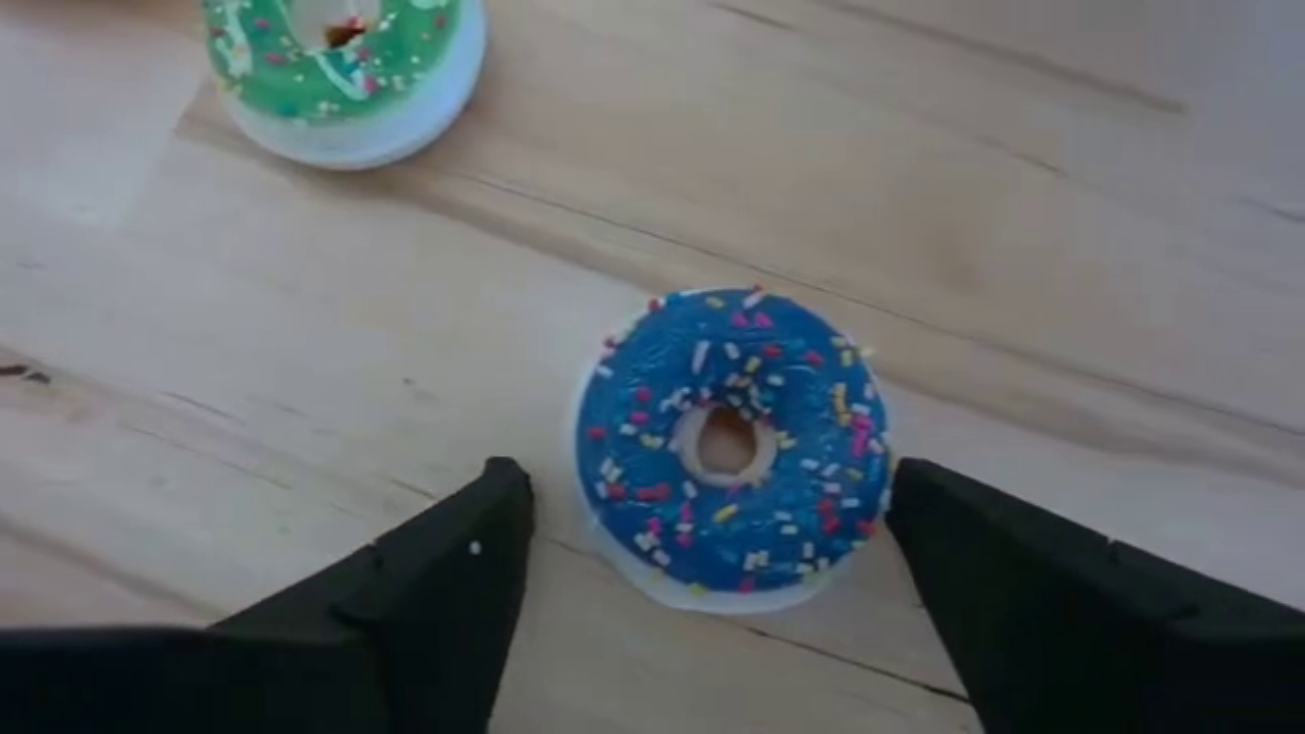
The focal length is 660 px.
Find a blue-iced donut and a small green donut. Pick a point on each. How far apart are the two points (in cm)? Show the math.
Blue-iced donut: at (722, 347), depth ≈ 8.8 cm
Small green donut: at (319, 84), depth ≈ 10.2 cm
Gap in the image plane ≈ 7.4 cm
Depth gap = 10.2 - 8.8 = 1.4 cm
Straight-line distance = √(gap in the image plane² + depth gap²) = √(7.4² + 1.4²) = 7.5 cm
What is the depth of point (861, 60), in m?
0.117
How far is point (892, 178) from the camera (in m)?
0.112
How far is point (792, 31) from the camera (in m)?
0.119
